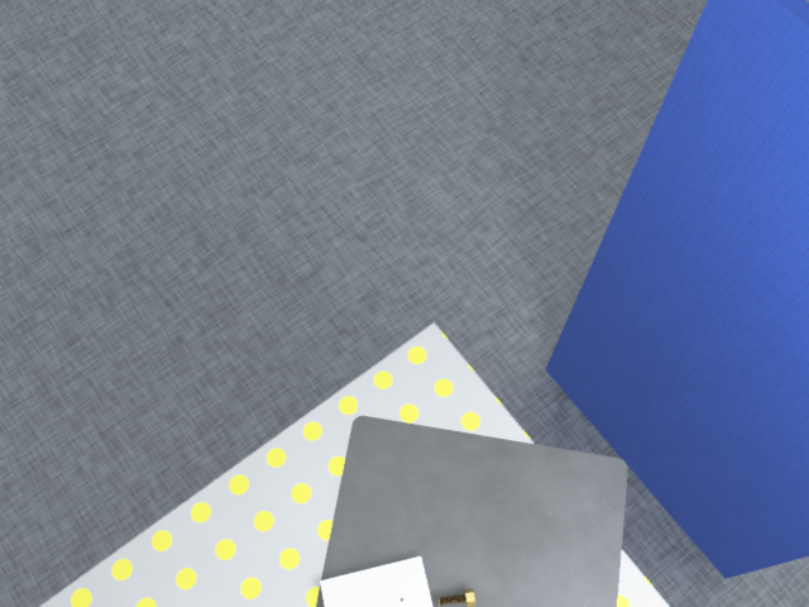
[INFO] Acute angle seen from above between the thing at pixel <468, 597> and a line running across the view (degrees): 6
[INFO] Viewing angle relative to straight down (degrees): 22
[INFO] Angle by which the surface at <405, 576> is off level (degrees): 0
